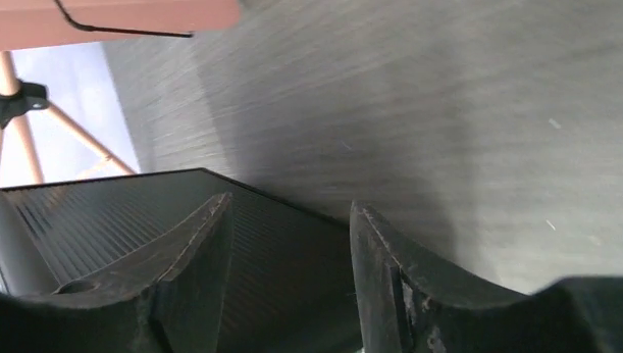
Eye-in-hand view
Quick one: the point at [193, 117] nearer the lens than the point at [38, 104]? No.
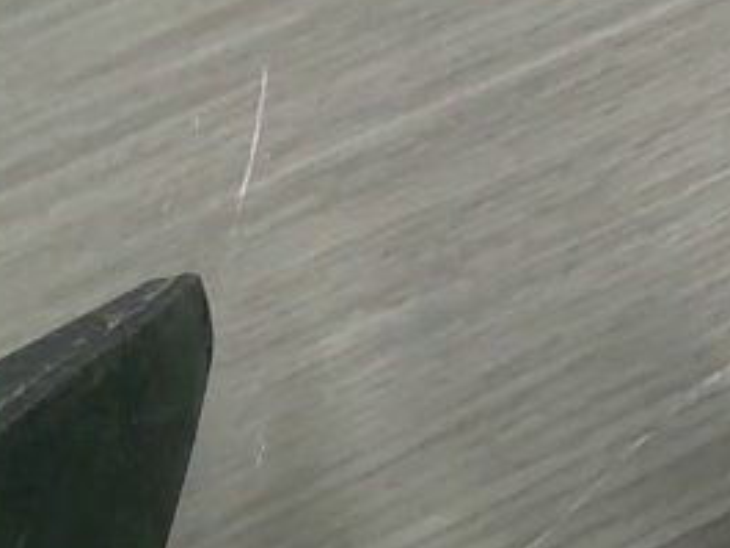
Quick one: the point at [298, 364] nearer the lens than the point at [117, 502]? No.
